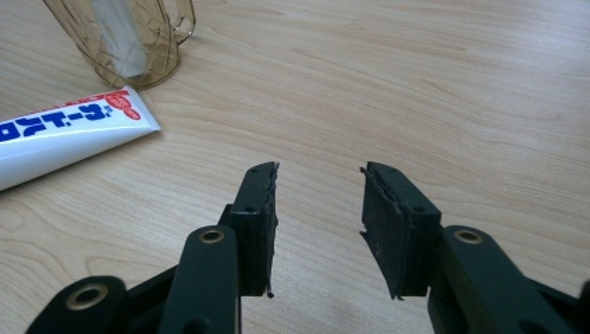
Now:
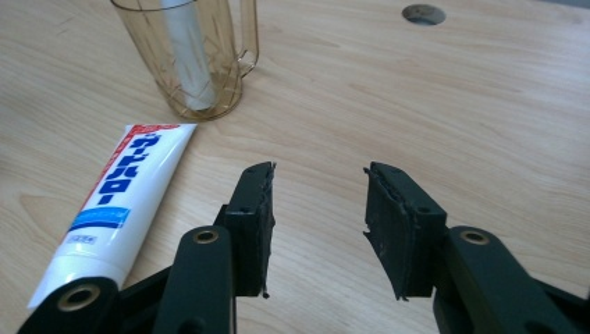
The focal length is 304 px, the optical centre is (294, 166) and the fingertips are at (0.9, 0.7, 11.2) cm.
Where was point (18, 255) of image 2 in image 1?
out of view
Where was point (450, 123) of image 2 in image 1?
[392, 81]
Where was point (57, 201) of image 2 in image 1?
out of view
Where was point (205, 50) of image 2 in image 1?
[133, 17]
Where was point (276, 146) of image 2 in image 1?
[209, 110]
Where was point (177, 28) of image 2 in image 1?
out of view
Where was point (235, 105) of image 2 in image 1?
[172, 72]
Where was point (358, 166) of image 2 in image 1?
[294, 125]
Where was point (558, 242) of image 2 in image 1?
[494, 188]
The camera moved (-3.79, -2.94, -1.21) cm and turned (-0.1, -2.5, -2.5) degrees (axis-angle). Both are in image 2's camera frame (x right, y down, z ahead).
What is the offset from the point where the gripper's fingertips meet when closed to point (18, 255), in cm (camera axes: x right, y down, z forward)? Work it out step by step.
Same point in image 1: out of view, so can't triangulate
Depth by eye ~ 20.0 cm
Right of the camera = (x - centre x) * depth / focal length = (18 - 294) * 20.0 / 304 = -18.2 cm
Down from the camera = (y - centre y) * depth / focal length = (255 - 166) * 20.0 / 304 = 5.9 cm
From the fingertips = (right, down, depth) - fingertips = (-18.2, 5.9, 20.0) - (0.9, 0.7, 11.2) = (-19.1, 5.2, 8.8) cm
Between the fingers? no
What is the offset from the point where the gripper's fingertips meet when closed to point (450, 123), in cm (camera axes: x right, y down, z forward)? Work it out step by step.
Same point in image 1: (392, 81)
Lens distortion: small
Corrected for the turn = (392, 81) rotated by (0.1, 2.5, 2.5) degrees = (411, 84)
Disparity in x = 411 - 450 = -39 px
Pixels from centre = 411 - 294 = 117 px
Depth = (focal length * move right - pixels from centre * move ahead) / disparity = (304 * (-3.79) - 117 * (-1.21)) / (-39) = (-1152.16 - (-141.57)) / (-39) = -1010.59 / (-39) = 25.9 cm
Right of the camera ~ 13.4 cm
Down from the camera ~ -3.8 cm
From the fingertips = (right, down, depth) - fingertips = (13.4, -3.8, 25.9) - (0.9, 0.7, 11.2) = (12.5, -4.5, 14.7) cm
Between the fingers? no
